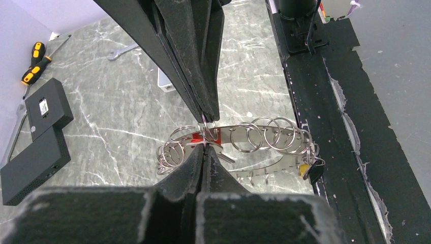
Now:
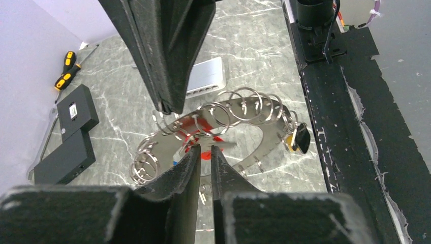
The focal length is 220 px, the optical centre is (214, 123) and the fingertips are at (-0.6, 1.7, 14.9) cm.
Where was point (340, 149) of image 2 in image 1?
[323, 141]
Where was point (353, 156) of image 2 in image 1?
[336, 147]
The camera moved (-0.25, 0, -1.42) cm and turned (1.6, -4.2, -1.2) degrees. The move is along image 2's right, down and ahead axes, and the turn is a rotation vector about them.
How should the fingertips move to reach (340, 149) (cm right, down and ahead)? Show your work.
Same point in image 1: (323, 141)
Lens distortion: small
Without the rotation = (323, 141) rotated by (-1.6, 4.2, 1.2) degrees = (344, 151)
Shift in x = 344 - 340 = 4 px, too small to triangulate
Depth by eye ~ 32.7 cm
Right of the camera = (x - centre x) * depth / focal length = (340 - 214) * 32.7 / 220 = 18.7 cm
Down from the camera = (y - centre y) * depth / focal length = (149 - 123) * 32.7 / 220 = 3.9 cm
From the fingertips = (right, down, depth) - fingertips = (18.7, 3.9, 32.7) - (-0.6, 1.7, 14.9) = (19.3, 2.2, 17.8) cm
Would closing now pinch that exact spot? no
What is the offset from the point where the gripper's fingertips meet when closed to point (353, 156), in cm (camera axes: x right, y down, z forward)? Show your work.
Same point in image 1: (336, 147)
Lens distortion: small
Without the rotation = (336, 147) rotated by (-1.6, 4.2, 1.2) degrees = (358, 157)
Shift in x = 358 - 353 = 5 px, too small to triangulate
Depth by eye ~ 31.6 cm
Right of the camera ~ 20.2 cm
Down from the camera ~ 4.8 cm
From the fingertips = (right, down, depth) - fingertips = (20.2, 4.8, 31.6) - (-0.6, 1.7, 14.9) = (20.8, 3.1, 16.7) cm
Would closing now pinch that exact spot? no
